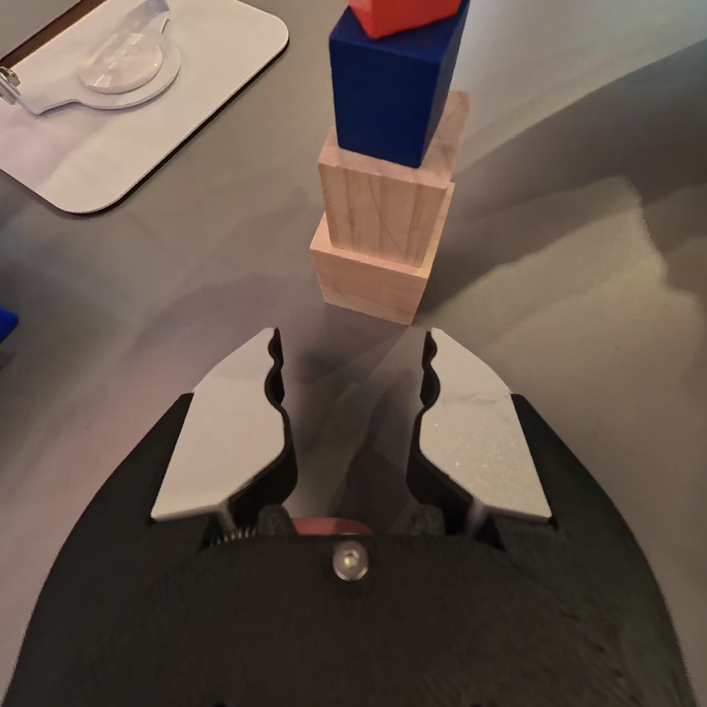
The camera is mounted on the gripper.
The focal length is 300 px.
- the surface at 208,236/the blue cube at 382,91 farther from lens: The surface at 208,236.
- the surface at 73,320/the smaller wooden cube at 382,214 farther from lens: The surface at 73,320.
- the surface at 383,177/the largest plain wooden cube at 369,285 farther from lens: The largest plain wooden cube at 369,285.
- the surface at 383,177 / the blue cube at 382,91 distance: 1.9 centimetres.
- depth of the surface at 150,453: 7.1 centimetres.
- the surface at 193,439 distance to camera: 7.4 centimetres.
